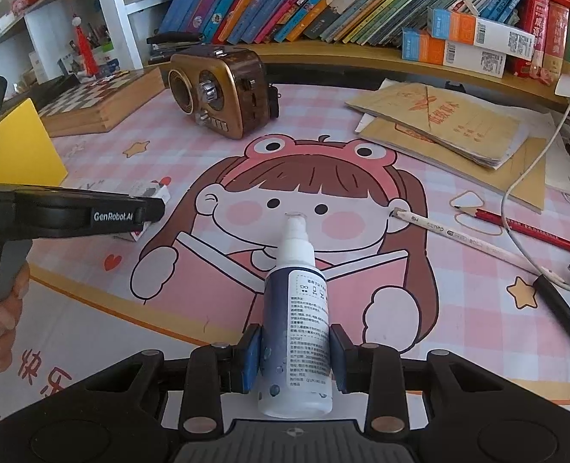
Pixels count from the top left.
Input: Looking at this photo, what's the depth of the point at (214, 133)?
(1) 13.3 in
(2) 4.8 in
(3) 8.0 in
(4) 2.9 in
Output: (1) 13.3 in
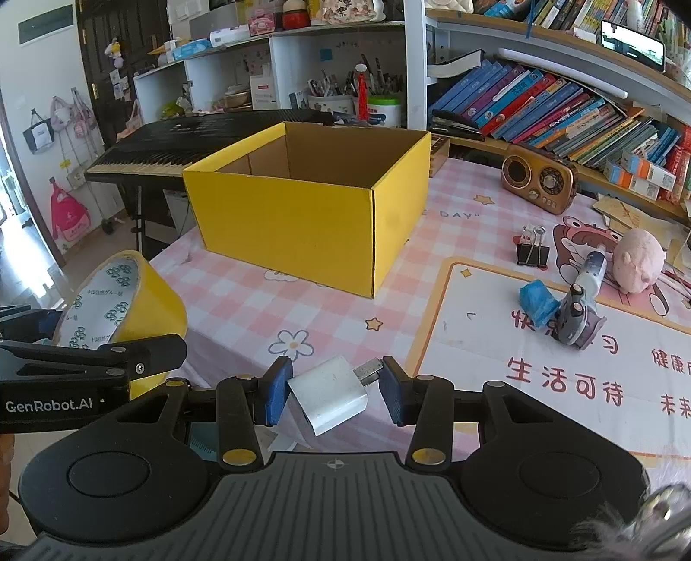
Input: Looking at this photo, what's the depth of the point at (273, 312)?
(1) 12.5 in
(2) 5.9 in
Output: (1) 12.5 in
